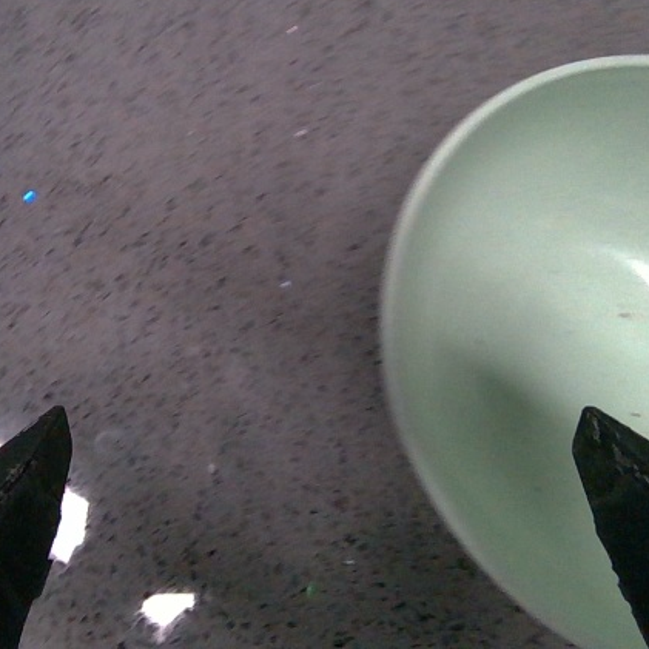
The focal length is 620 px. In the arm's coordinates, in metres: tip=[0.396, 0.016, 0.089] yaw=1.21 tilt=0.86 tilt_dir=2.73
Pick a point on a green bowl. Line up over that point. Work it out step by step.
Green bowl: pixel (571, 272)
Spot straight below the gripper: (270, 455)
Offset right in the image ≈ 0.088 m
Offset up in the image ≈ 0.053 m
Image right, in the arm's axes = (cos(yaw), sin(yaw)) = (cos(1.21), sin(1.21)) = (0.353, 0.936)
Image up, in the arm's axes = (-sin(yaw), cos(yaw)) = (-0.936, 0.353)
Move = offset right × image right + offset up × image up = 0.088 × (0.353, 0.936) + 0.053 × (-0.936, 0.353) = (-0.019, 0.101) m
New position = tip + move = (0.396, 0.016) + (-0.019, 0.101) = (0.377, 0.117) m
Length of the move = √((-0.019)² + 0.101²) = 0.103 m
Lined up before the move (within 0.02 m)? 0.103 ≥ 0.02, so no
